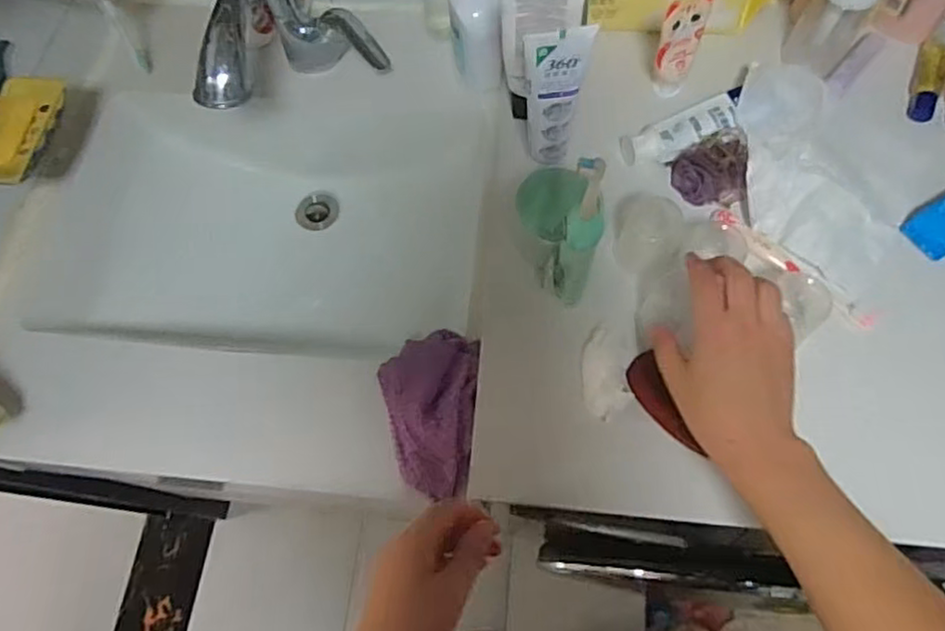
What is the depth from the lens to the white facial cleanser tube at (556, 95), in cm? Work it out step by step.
Edge pixels: (560, 31), (560, 165)
True size parallel to the image plane ≈ 11.2 cm
Apparent size = 165 - 31 = 134 px
Focal length ≈ 660 px
Depth = focal length * true size / apparent size = 660 * 11.2 / 134 = 55.2 cm
